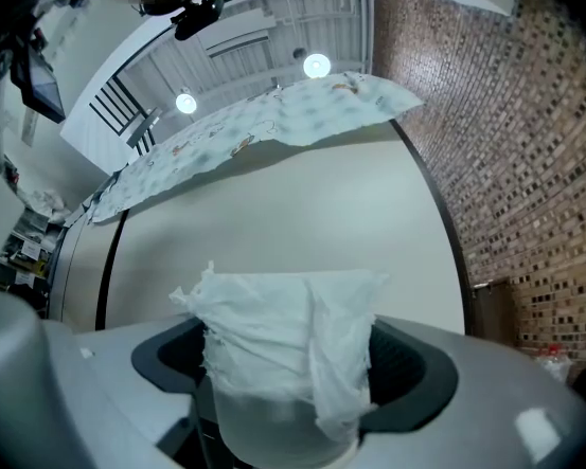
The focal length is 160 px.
- Compare the point at x=313, y=248 with the point at x=321, y=124: which one is closer to the camera?
= point at x=313, y=248
- Quick one: the point at x=242, y=318 or the point at x=263, y=120, which is farther out from the camera?
= point at x=263, y=120
- How far is the point at x=400, y=163 from where the picture was taken? Measure in centimetres. A rough figure will do. Number only.
= 22
- For this image, is the camera closer to the point at x=208, y=201 or not, when compared with the point at x=371, y=217?
= no
- Kindly provide the distance between the point at x=371, y=217 and the point at x=208, y=201. Measure in centimetres. A rough figure will do. Number only.
= 30
